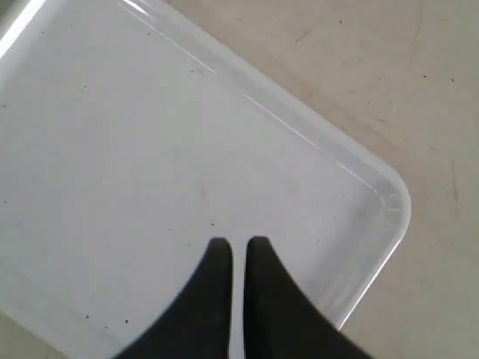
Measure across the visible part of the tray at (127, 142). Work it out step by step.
Physical size ≈ 19.9 cm
Edge pixels: (47, 341), (249, 65)
Size in the image = √((249 − 47)² + (341 − 65)²) = 342 px
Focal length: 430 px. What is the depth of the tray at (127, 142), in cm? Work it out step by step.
Distance = focal length × physical size / size in the image = 430 × 19.9 / 342 = 25.0 cm
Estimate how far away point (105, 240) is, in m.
0.256
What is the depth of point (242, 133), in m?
0.260
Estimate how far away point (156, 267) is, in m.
0.258
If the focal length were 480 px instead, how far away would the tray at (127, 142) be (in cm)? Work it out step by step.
Distance = focal length × physical size / size in the image = 480 × 19.9 / 342 = 27.9 cm
